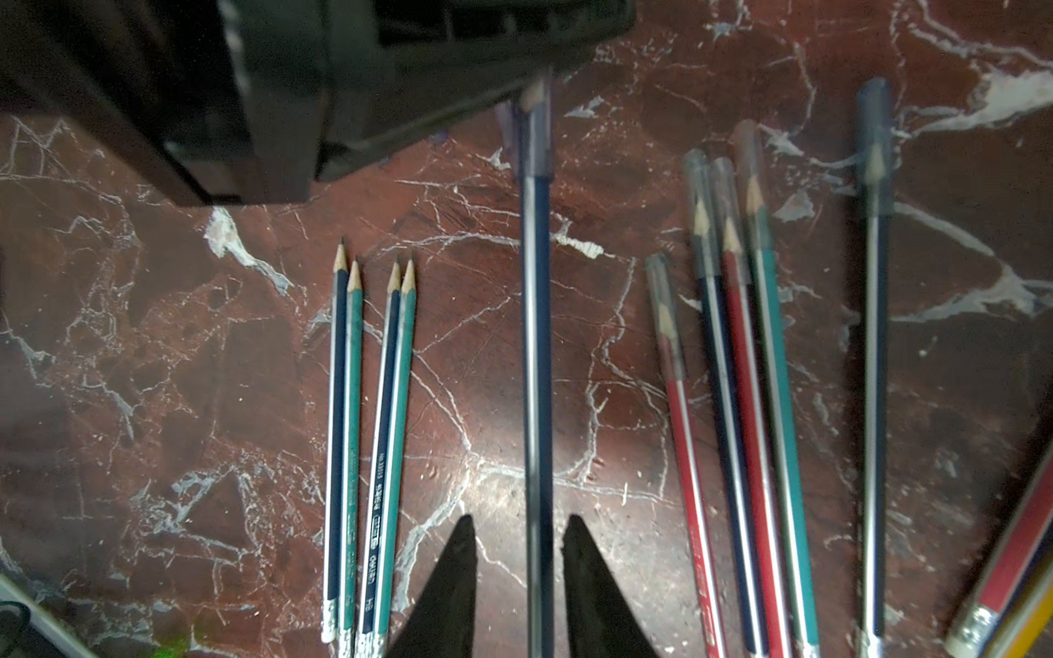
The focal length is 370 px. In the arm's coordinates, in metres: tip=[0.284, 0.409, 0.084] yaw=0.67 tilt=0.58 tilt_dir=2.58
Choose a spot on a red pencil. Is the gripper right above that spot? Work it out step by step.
Red pencil: pixel (671, 352)
Spot straight below the gripper: (524, 526)
Error right in the image ≈ 0.048 m
Error up in the image ≈ 0.045 m
Image right, in the arm's axes = (cos(yaw), sin(yaw)) = (cos(0.67), sin(0.67)) = (0.784, 0.621)
Image up, in the arm's axes = (-sin(yaw), cos(yaw)) = (-0.621, 0.784)
Move = error right * image right + error up * image up = 0.048 * (0.784, 0.621) + 0.045 * (-0.621, 0.784) = (0.010, 0.065) m
New position = tip + move = (0.284, 0.409) + (0.010, 0.065) = (0.294, 0.474) m
Length of the move = sqrt(0.010^2 + 0.065^2) = 0.066 m
Lined up (within 0.02 m)? 0.066 >= 0.02, so no
